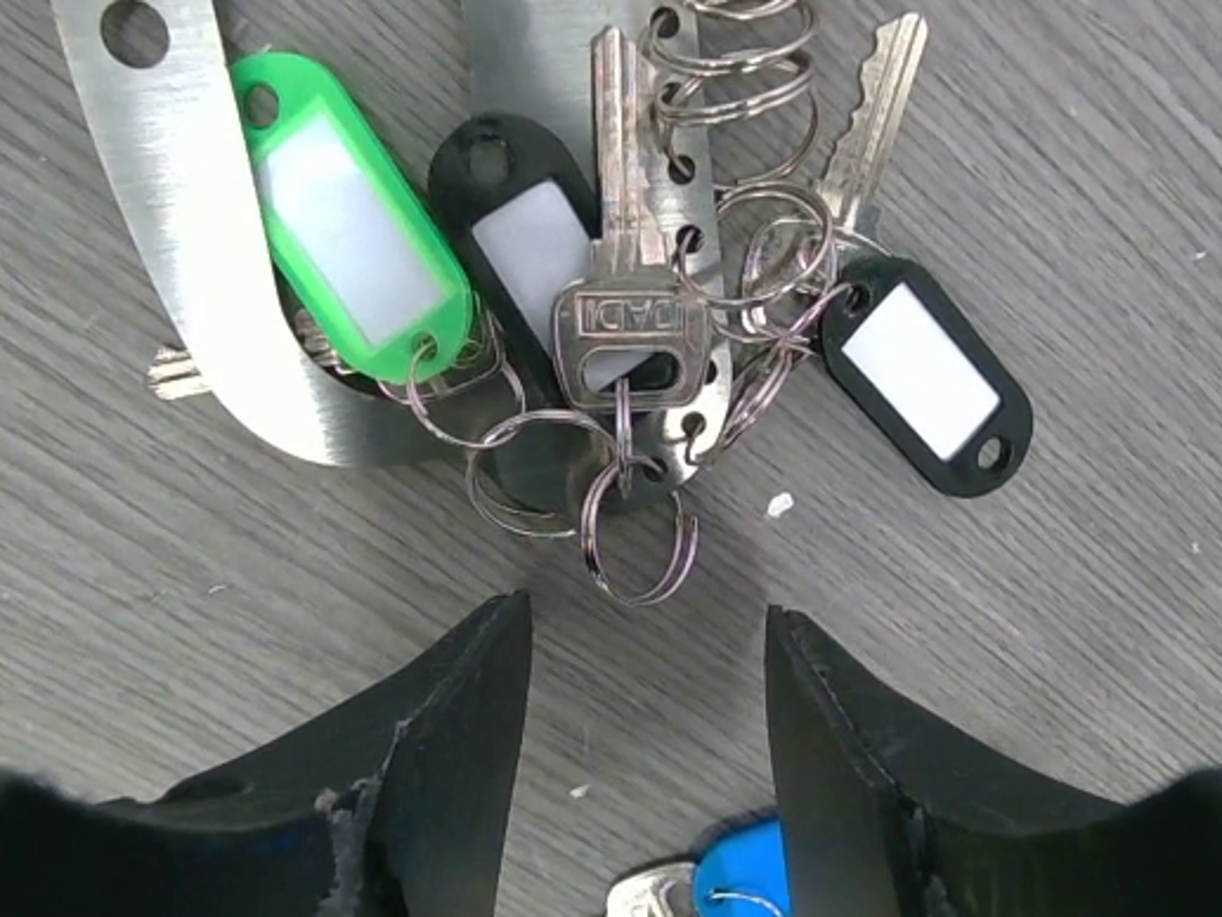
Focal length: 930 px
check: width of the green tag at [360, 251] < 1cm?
No
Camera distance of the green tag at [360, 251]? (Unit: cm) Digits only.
12.9
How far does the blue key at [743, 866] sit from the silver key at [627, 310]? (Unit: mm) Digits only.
102
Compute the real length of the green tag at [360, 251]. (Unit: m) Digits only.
0.049
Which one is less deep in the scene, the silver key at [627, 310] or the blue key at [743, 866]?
silver key
